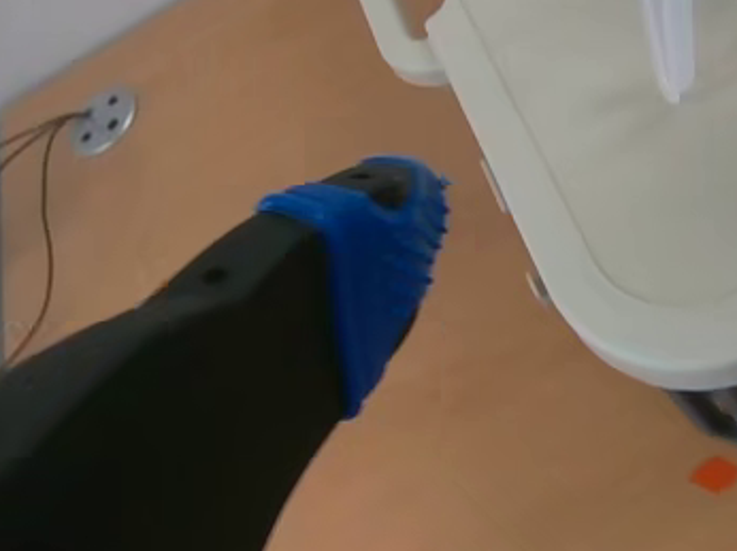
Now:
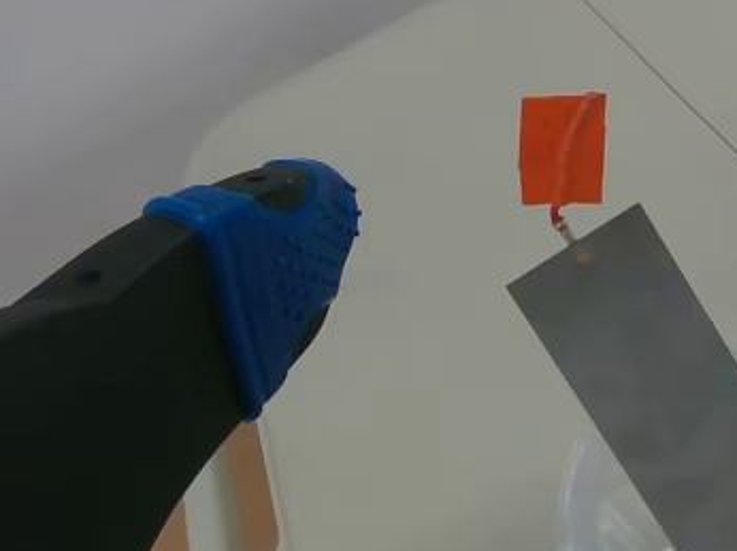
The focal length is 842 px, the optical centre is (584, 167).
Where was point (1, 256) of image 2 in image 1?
out of view
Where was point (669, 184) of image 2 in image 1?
out of view
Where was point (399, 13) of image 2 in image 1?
out of view
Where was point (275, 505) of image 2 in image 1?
out of view
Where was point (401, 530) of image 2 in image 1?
out of view
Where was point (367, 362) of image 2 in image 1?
out of view
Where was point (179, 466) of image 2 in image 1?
on the gripper
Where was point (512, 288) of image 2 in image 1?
out of view
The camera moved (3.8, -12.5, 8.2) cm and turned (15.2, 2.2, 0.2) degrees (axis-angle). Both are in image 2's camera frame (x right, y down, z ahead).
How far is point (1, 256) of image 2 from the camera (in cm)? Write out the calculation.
Same point in image 1: out of view, so can't triangulate
Depth by eye ≈ 68.0 cm
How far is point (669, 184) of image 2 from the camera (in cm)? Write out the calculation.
Same point in image 1: out of view, so can't triangulate
Depth by eye ≈ 40.1 cm
